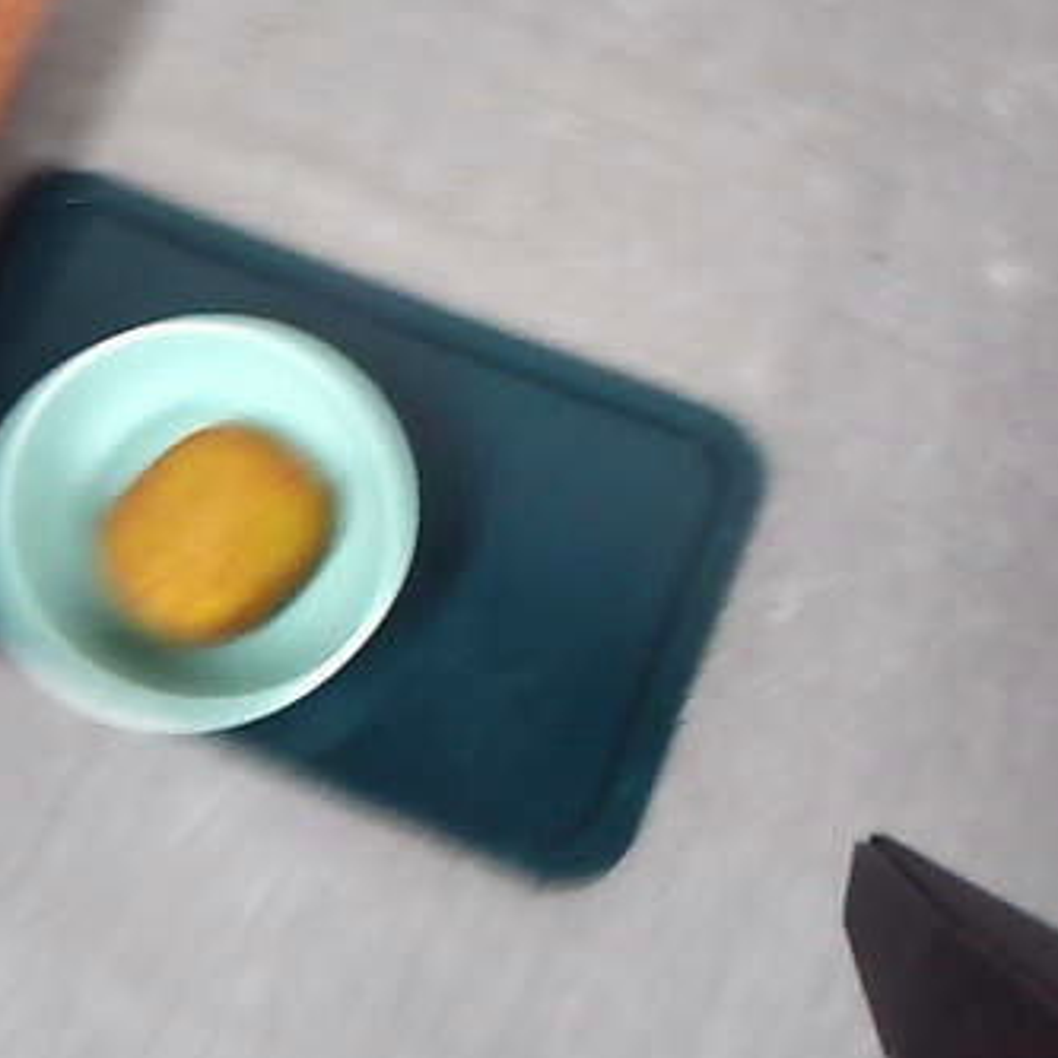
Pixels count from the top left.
What sign is the orange fruit's horizontal offset from centre if rightward counts as positive, negative or positive?
[A] positive
[B] negative
[B] negative
If the image were cropped to keep only x >= width / 2, would the orange fruit be cut out?
[A] no
[B] yes
[B] yes
